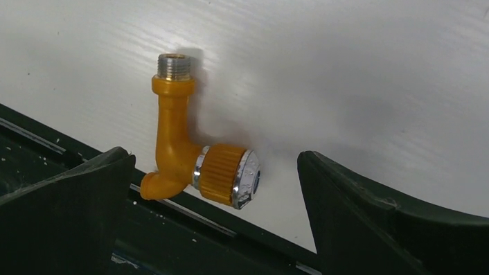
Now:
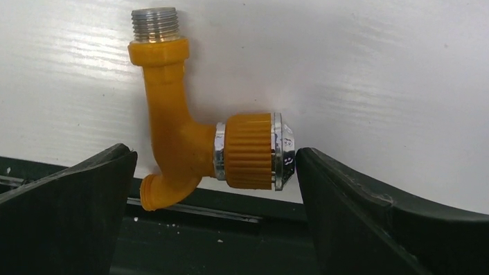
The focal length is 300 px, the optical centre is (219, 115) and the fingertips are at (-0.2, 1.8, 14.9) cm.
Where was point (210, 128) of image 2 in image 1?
[197, 148]
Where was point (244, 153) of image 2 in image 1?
[214, 174]
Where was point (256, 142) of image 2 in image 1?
[225, 168]
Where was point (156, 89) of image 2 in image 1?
[164, 112]
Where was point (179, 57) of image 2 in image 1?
[184, 93]
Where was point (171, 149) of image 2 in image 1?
[167, 156]
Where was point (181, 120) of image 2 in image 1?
[178, 137]
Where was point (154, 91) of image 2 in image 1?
[163, 113]
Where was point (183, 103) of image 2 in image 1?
[182, 125]
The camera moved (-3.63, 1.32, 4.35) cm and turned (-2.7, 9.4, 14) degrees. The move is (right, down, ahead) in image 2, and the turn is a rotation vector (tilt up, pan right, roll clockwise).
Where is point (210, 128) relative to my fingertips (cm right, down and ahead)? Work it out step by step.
Same point in image 1: (197, 148)
Lens distortion: small
Without the rotation = (197, 148) rotated by (2.7, -9.4, -14) degrees = (154, 145)
Shift in x = 154 - 210 = -56 px
Pixels from centre = 154 - 219 = -65 px
Depth = (focal length * move right - pixels from centre * move ahead) / shift = (300 * (-3.63) - (-65) * 4.35) / (-56) = (-1089 - (-282.75)) / (-56) = -806.25 / (-56) = 14.4 cm
Right of the camera = (x - centre x) * depth / focal length = (210 - 219) * 14.4 / 300 = -0.4 cm
Down from the camera = (y - centre y) * depth / focal length = (128 - 115) * 14.4 / 300 = 0.6 cm
Offset = (right, down, depth) - fingertips = (-0.4, 0.6, 14.4) - (-0.2, 1.8, 14.9) = (-0.2, -1.2, -0.5) cm
Between the fingers? maybe
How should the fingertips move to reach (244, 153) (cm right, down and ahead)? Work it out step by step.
Same point in image 1: (214, 174)
Lens distortion: small
Without the rotation = (214, 174) rotated by (2.7, -9.4, -14) degrees = (178, 166)
Shift in x = 178 - 244 = -66 px
Pixels from centre = 178 - 219 = -41 px
Depth = (focal length * move right - pixels from centre * move ahead) / shift = (300 * (-3.63) - (-41) * 4.35) / (-66) = (-1089 - (-178.35)) / (-66) = -910.65 / (-66) = 13.8 cm
Right of the camera = (x - centre x) * depth / focal length = (244 - 219) * 13.8 / 300 = 1.1 cm
Down from the camera = (y - centre y) * depth / focal length = (153 - 115) * 13.8 / 300 = 1.7 cm
Offset = (right, down, depth) - fingertips = (1.1, 1.7, 13.8) - (-0.2, 1.8, 14.9) = (1.3, -0.1, -1.1) cm
Between the fingers? yes
